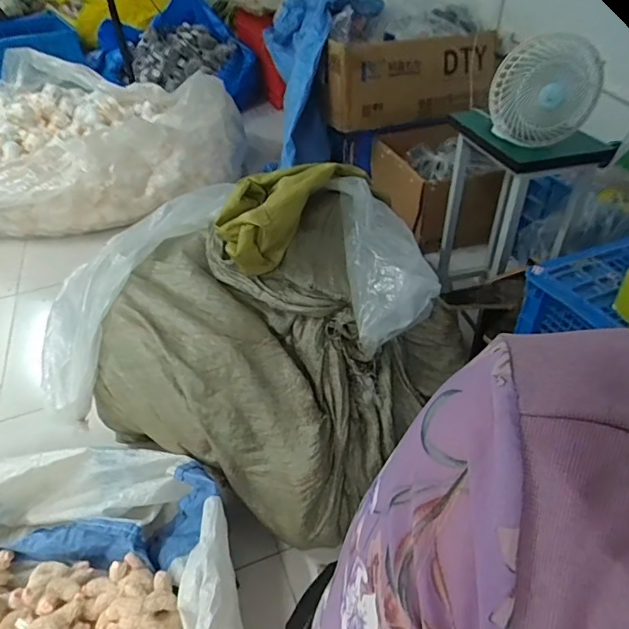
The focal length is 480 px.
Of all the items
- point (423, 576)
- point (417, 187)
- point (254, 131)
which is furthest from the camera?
point (254, 131)

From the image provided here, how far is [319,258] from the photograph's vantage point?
40.19 inches

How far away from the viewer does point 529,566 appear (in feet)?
0.575

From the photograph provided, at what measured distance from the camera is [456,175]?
1483mm

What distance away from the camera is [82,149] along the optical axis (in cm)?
173.9

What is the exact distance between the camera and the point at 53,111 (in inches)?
76.38

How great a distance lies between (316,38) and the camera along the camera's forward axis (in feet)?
5.584

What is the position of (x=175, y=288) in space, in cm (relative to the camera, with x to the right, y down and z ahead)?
(-29.7, -5.4, 101.2)

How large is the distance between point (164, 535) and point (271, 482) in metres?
0.257

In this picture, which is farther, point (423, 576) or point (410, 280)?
point (410, 280)

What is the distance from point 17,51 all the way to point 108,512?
90.17 inches

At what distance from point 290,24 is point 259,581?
6.770 feet

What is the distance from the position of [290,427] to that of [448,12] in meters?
1.667

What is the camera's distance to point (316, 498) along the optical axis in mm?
867

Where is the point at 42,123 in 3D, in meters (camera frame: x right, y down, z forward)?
(-1.094, -0.768, 1.911)

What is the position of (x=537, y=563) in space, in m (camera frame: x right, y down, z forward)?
(0.081, 0.090, 0.172)

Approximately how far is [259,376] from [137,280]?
1.153ft

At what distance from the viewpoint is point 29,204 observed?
174.6 cm

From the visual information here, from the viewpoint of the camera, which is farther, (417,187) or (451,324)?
(417,187)

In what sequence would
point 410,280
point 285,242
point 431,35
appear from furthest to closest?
point 431,35 → point 285,242 → point 410,280

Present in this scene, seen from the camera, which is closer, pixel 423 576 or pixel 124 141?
pixel 423 576

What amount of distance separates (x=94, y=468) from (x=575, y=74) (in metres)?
1.256

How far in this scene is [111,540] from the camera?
90.0cm
